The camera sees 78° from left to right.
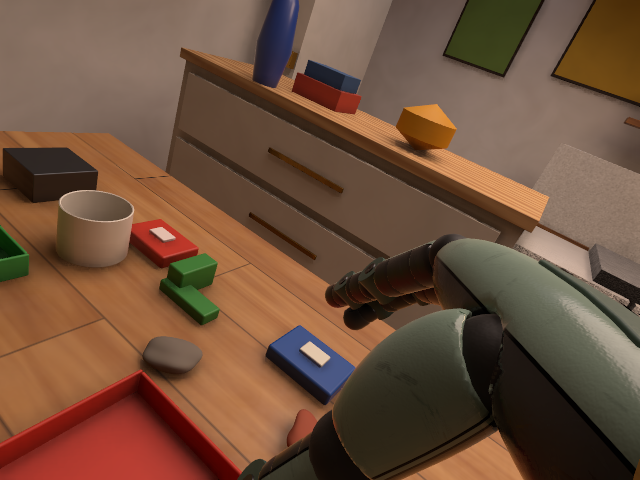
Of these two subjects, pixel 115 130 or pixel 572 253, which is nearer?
pixel 115 130

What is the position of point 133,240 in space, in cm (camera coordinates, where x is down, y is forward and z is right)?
(0.1, 60.6, -28.7)

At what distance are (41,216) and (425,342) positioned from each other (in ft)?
2.25

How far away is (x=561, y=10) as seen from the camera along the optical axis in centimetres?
310.7

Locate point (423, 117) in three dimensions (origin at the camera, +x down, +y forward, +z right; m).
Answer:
(-0.404, 1.301, 0.341)

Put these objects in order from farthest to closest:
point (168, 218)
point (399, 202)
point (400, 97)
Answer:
point (400, 97) > point (399, 202) > point (168, 218)

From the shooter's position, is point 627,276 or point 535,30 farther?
point 535,30

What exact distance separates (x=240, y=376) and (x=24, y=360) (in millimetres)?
217

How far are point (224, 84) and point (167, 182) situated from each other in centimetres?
92.9

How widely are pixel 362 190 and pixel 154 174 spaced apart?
0.72 meters

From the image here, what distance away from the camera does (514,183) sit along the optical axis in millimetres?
1579

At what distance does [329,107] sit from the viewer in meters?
1.58

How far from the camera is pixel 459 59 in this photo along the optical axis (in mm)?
3535

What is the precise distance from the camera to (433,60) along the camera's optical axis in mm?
3679

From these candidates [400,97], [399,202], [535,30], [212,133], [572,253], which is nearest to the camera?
[399,202]

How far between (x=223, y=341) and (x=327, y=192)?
998 mm

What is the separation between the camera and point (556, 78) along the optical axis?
3.21 meters

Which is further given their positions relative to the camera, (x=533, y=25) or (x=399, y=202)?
(x=533, y=25)

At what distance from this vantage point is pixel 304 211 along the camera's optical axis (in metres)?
1.54

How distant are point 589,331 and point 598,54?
389.4cm

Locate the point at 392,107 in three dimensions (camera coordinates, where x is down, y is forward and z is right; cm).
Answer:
(-133.5, 397.3, 73.0)

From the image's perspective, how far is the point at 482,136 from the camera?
141.36 inches

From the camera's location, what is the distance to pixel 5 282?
18.37 inches
